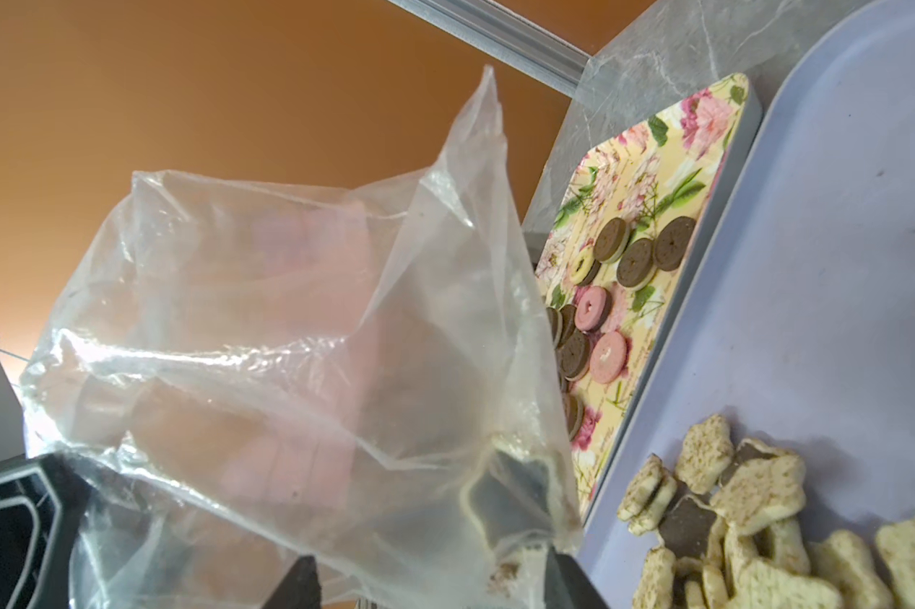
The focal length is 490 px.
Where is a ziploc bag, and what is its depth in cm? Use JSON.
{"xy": [291, 382], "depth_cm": 11.4}
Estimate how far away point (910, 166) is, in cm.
16.8
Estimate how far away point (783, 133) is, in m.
0.228
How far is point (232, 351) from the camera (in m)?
0.118
